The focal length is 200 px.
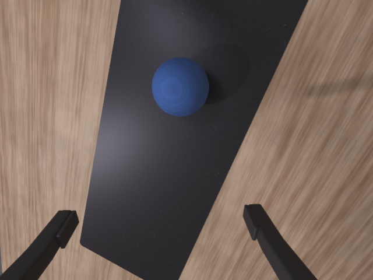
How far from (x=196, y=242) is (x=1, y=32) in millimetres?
473

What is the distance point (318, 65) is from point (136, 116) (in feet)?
0.784

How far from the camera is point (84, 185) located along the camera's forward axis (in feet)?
1.203

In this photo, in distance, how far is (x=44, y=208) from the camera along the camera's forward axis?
1.368 ft

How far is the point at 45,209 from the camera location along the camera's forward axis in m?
0.416

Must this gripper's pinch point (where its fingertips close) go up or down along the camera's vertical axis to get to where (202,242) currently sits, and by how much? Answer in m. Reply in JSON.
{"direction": "down", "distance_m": 0.122}

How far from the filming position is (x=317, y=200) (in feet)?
0.857

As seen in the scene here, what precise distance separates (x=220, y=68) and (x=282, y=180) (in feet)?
0.553

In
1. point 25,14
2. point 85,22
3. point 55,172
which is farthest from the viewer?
point 55,172

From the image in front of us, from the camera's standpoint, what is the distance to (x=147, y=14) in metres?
0.253

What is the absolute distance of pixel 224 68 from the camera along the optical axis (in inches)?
9.69

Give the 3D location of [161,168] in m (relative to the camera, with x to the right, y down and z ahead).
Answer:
(-0.039, 0.044, 0.311)

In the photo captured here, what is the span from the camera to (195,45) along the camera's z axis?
248 millimetres

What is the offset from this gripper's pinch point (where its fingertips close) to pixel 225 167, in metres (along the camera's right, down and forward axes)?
(0.072, -0.010, 0.149)

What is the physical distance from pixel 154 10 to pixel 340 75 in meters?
0.230

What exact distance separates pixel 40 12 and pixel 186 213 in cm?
37.8

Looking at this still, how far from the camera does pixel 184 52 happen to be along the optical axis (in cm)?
25.4

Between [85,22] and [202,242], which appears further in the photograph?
[202,242]

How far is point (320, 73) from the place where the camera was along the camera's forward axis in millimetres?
222

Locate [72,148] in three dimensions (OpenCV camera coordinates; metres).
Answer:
(-0.203, 0.015, 0.350)

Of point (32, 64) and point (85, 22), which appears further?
point (32, 64)

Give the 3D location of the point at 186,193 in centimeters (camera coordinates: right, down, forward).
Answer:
(0.0, 8.5, 31.1)

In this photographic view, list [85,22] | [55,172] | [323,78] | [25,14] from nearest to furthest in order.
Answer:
[323,78] < [85,22] < [25,14] < [55,172]

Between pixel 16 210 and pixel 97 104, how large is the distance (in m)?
0.350

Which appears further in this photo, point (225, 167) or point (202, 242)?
point (202, 242)

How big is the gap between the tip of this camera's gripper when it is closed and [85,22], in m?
0.289

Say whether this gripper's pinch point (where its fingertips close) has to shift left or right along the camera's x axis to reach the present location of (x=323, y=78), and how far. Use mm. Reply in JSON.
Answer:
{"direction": "right", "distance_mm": 170}
